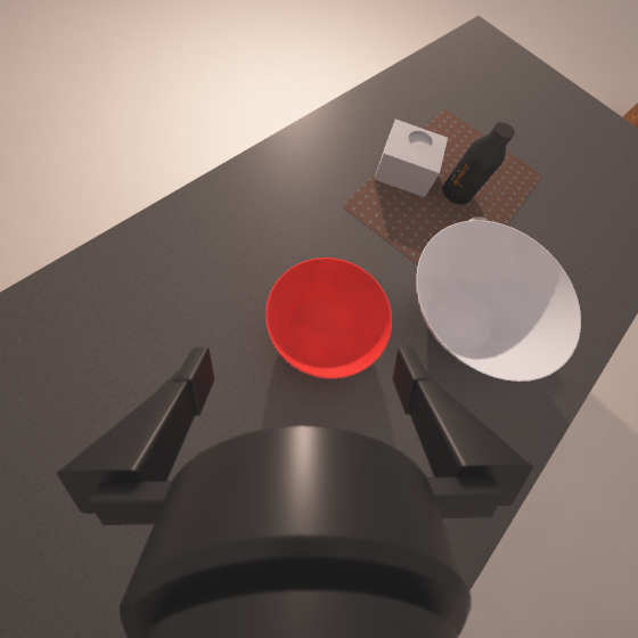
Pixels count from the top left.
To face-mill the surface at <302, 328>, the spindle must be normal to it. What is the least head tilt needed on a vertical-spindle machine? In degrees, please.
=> 0 deg.
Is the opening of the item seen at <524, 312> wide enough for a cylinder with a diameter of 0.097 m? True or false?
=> True.
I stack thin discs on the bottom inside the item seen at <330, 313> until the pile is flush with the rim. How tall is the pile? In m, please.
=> 0.059 m.
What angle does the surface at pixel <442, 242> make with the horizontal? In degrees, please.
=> 61 deg.
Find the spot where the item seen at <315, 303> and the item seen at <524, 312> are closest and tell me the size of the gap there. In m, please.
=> 0.034 m.
